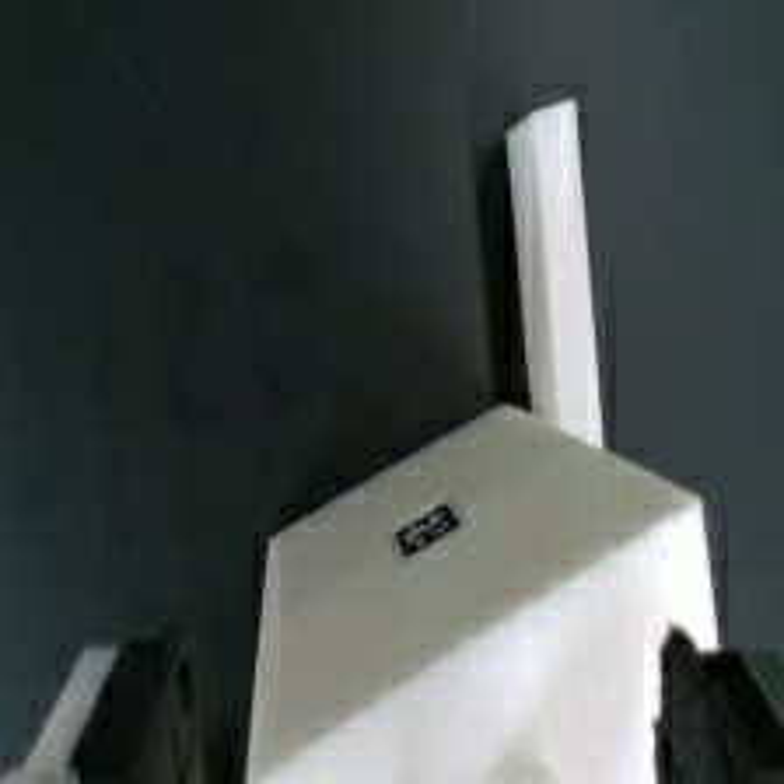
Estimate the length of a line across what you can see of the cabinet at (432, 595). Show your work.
Physical size ≈ 14.3 cm
Edges: (264, 595), (712, 595)
Size in the image = 712 - 264 = 448 px
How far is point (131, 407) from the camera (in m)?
0.244
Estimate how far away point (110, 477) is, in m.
0.243
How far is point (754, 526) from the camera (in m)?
0.304
